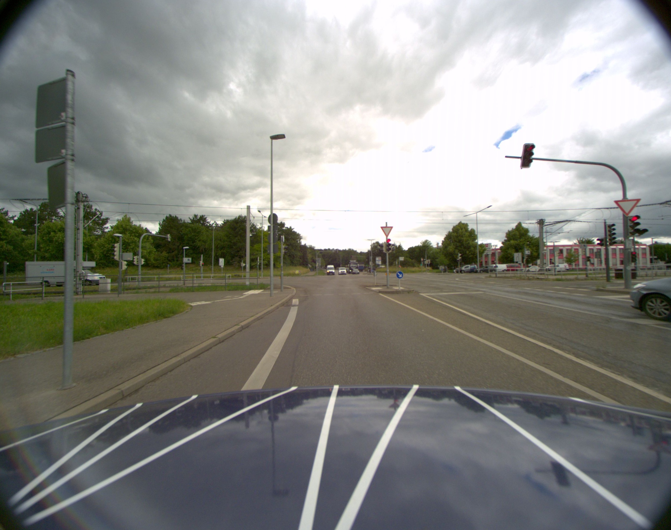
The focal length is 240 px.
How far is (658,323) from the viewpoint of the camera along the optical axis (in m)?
5.47

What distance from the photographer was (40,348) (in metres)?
4.67

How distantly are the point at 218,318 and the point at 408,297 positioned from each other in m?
8.24

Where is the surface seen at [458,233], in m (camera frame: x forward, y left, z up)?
(58.66, -30.17, 8.59)

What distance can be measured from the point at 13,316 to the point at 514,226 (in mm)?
77993

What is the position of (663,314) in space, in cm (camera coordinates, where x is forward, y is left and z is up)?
(543, -752, -108)

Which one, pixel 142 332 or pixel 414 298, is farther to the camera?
pixel 414 298

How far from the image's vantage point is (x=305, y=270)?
68150mm

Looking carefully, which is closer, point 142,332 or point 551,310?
point 142,332

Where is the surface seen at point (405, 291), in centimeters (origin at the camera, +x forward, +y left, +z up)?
(1401, -407, -140)

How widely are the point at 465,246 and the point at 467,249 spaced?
0.92m

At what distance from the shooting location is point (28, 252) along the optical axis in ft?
115

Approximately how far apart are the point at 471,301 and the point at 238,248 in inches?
2457

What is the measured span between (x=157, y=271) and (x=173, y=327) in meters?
60.9

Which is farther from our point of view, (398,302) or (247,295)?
(247,295)

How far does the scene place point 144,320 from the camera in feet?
22.3

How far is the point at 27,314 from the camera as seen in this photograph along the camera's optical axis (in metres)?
7.49

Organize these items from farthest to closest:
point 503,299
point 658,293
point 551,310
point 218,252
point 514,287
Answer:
point 218,252, point 514,287, point 503,299, point 551,310, point 658,293

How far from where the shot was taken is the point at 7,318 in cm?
671

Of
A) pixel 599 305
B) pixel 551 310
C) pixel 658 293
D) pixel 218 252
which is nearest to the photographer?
pixel 658 293

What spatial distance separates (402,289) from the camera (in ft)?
49.6

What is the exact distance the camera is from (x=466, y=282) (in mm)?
20934

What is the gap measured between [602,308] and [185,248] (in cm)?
7570
